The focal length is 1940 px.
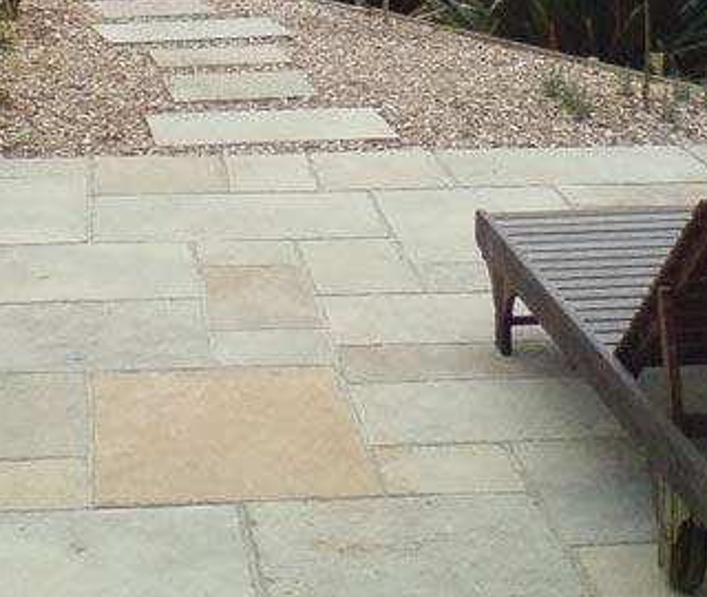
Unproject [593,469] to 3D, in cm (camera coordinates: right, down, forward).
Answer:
(53, 38, 429)

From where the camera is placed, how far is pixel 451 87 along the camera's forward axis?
329 inches

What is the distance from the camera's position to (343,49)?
925 centimetres

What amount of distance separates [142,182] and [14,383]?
7.22 feet

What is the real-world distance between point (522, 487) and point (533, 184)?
2826 mm

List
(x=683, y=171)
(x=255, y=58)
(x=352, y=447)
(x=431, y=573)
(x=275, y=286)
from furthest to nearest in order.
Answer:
1. (x=255, y=58)
2. (x=683, y=171)
3. (x=275, y=286)
4. (x=352, y=447)
5. (x=431, y=573)

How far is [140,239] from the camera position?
6.15 m

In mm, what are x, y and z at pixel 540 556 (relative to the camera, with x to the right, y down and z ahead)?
(367, 506, 3826)

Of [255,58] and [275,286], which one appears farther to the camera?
[255,58]

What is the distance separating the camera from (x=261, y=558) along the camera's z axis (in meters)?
3.80

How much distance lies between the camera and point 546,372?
195 inches

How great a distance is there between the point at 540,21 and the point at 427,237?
397 centimetres

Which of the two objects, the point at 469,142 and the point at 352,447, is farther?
the point at 469,142

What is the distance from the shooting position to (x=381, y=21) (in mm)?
9982

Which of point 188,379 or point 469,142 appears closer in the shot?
point 188,379

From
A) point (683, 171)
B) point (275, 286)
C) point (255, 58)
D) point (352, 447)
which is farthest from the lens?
point (255, 58)

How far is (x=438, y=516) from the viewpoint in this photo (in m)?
4.03

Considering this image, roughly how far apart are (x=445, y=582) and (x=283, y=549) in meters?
0.35

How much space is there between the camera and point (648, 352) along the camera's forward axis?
4.00 meters

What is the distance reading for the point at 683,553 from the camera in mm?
3620

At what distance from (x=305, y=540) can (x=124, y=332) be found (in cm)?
148

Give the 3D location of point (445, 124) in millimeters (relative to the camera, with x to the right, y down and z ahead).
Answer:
(369, -698, 7791)

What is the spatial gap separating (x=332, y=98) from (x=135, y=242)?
2341 mm
